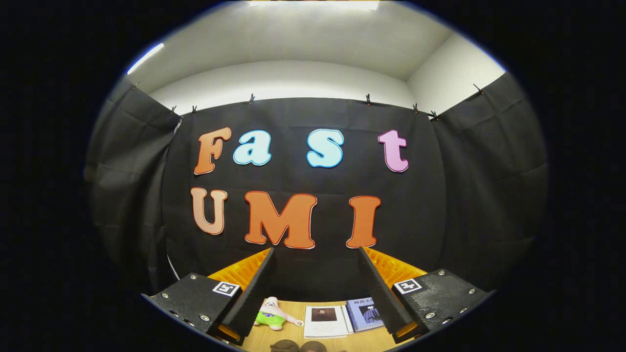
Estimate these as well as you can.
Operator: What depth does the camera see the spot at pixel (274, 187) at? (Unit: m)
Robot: 0.818 meters, roughly.
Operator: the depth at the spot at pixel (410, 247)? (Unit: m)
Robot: Roughly 0.741 meters.
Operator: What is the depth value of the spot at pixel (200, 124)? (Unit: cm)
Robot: Maybe 94.3 centimeters.
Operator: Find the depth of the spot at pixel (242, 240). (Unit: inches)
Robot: 29.6 inches, roughly.
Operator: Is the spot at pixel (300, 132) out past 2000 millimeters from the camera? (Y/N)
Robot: N
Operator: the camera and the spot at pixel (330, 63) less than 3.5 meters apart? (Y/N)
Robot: Y
